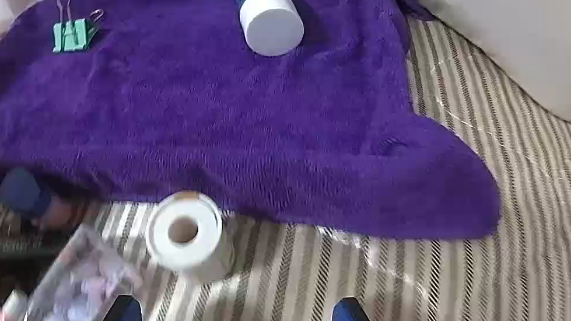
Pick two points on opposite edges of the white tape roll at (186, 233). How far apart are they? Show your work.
True size ≈ 3.0 cm
Edges: (178, 273), (209, 198)
Apparent size = sqrt((209 - 178)^2 + (273 - 198)^2) = 81 px
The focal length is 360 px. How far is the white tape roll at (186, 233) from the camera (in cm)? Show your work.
Depth = focal length * true size / apparent size = 360 * 3.0 / 81 = 13.3 cm
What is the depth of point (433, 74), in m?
0.189
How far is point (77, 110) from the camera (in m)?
0.219
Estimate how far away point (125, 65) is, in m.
0.234
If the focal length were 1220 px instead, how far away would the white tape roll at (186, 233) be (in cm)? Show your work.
Depth = focal length * true size / apparent size = 1220 * 3.0 / 81 = 45.2 cm
